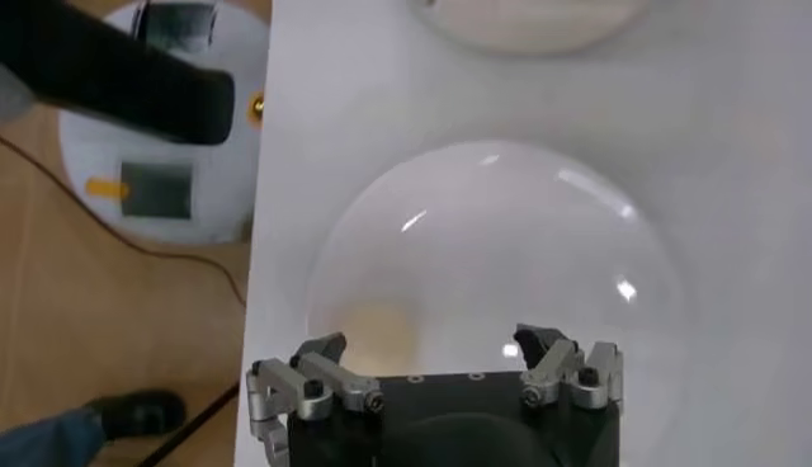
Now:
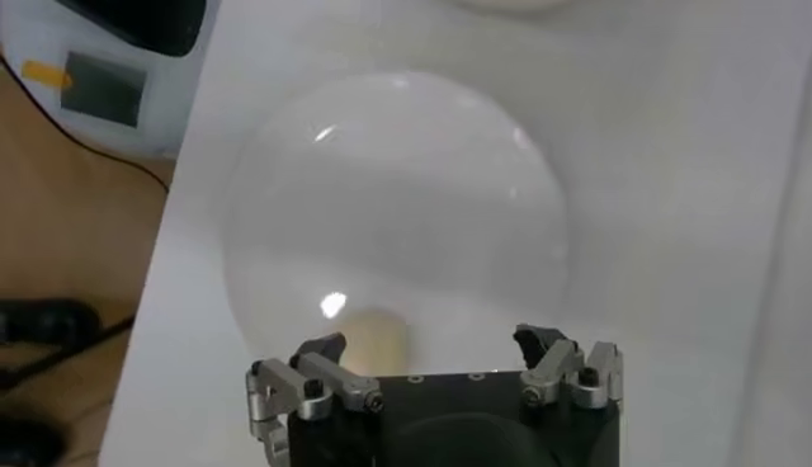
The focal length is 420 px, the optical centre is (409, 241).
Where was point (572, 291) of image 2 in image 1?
[688, 336]
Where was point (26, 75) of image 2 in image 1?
[87, 193]
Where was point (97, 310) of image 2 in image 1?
[181, 397]
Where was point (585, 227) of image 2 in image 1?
[687, 263]
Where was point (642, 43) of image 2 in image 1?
[707, 51]
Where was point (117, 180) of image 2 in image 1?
[178, 269]
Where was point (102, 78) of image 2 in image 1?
[153, 180]
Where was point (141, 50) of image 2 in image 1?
[183, 147]
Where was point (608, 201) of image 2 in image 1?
[706, 229]
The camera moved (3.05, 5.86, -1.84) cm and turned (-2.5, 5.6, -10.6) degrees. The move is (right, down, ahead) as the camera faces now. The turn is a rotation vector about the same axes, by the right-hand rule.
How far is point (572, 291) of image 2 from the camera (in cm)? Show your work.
Same point in image 1: (688, 336)
Lens distortion: small
Without the rotation = (688, 336) rotated by (2.5, -5.6, 10.6) degrees = (611, 355)
Shift in y = 355 - 291 = 64 px
Pixels from centre = 355 - 241 = 114 px
Depth = (focal length * move down - pixels from centre * move ahead) / shift = (420 * 5.86 - 114 * (-1.84)) / 64 = (2461.2 - (-209.76)) / 64 = 2670.96 / 64 = 41.7 cm
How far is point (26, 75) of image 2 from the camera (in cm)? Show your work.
Same point in image 1: (87, 193)
Lens distortion: small
Without the rotation = (87, 193) rotated by (2.5, -5.6, 10.6) degrees = (31, 101)
Shift in y = 101 - 75 = 26 px
Pixels from centre = 101 - 241 = -140 px
Depth = (focal length * move down - pixels from centre * move ahead) / shift = (420 * 5.86 - (-140) * (-1.84)) / 26 = (2461.2 - 257.6) / 26 = 2203.6 / 26 = 84.8 cm
